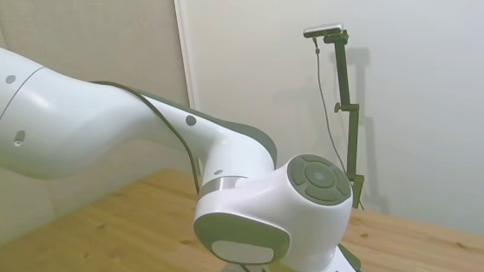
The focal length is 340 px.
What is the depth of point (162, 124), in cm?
42.2
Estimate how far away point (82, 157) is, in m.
0.33
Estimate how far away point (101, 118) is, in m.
0.34
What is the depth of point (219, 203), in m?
0.37
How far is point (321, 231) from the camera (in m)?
0.35
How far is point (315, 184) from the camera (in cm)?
34.5
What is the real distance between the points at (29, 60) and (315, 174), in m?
0.31
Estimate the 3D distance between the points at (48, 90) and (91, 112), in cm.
4.3
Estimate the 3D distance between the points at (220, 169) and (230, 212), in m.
0.06
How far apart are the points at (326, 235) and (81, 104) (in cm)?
28.4
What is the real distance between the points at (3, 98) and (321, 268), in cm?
38.9
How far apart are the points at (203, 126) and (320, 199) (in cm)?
17.5
